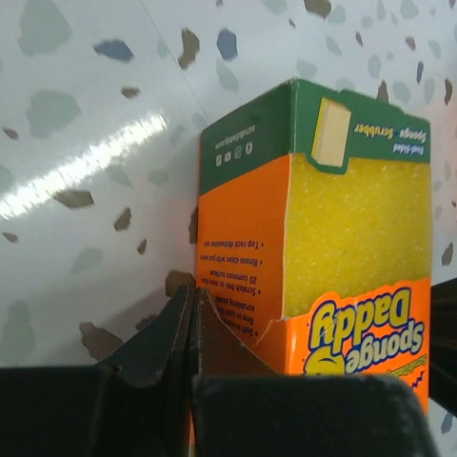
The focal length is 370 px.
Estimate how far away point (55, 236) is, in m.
0.141
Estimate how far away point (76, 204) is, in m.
0.145
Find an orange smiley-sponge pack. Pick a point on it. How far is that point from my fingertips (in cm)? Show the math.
Where the fingertips would meet: pixel (194, 293), depth ≈ 14.8 cm
Orange smiley-sponge pack: pixel (313, 262), depth ≈ 11.4 cm
Forward = object depth - fingertip depth = 11.4 - 14.8 = -3.4 cm
Right of the fingertips ≈ 3.8 cm
Down from the fingertips ≈ -1.5 cm
Distance = √(forward² + right² + down²) = √((-3.4)² + 3.8² + (-1.5)²) = 5.3 cm
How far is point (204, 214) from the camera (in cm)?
15.9
